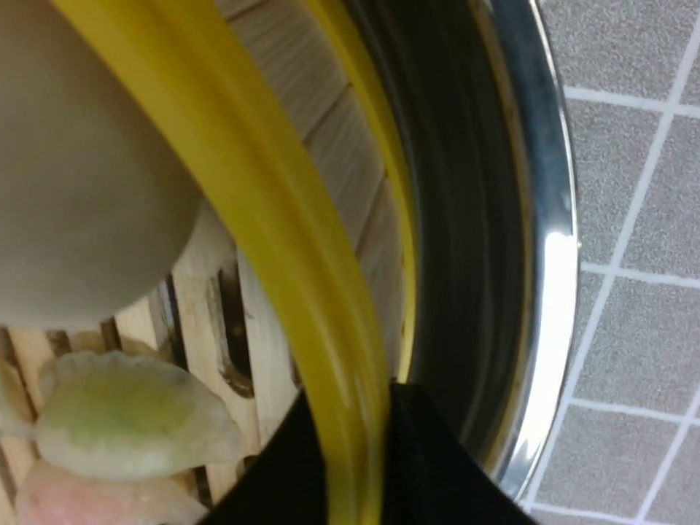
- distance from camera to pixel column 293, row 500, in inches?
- Roughly 3 in from the viewpoint.
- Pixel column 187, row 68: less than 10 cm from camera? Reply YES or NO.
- YES
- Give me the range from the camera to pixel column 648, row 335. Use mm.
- 228 mm.
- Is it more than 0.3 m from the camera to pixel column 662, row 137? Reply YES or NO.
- NO
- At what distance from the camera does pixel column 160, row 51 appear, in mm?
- The depth is 60 mm.
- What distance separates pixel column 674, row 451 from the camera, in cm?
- Looks like 25 cm.
